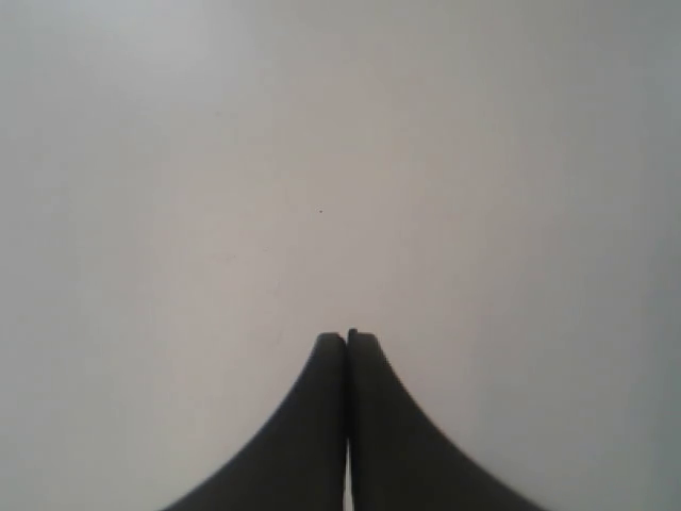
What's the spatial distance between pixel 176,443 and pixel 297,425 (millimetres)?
233 millimetres.
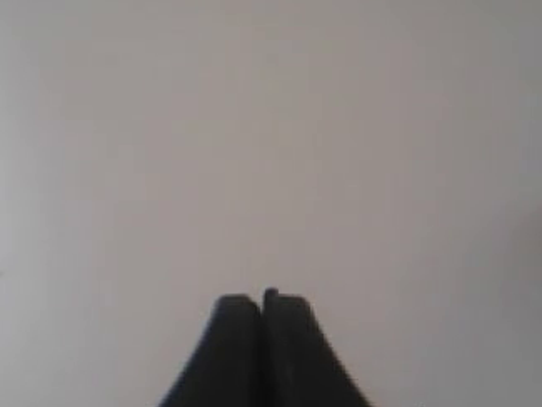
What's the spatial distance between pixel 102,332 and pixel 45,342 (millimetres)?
18 millimetres.
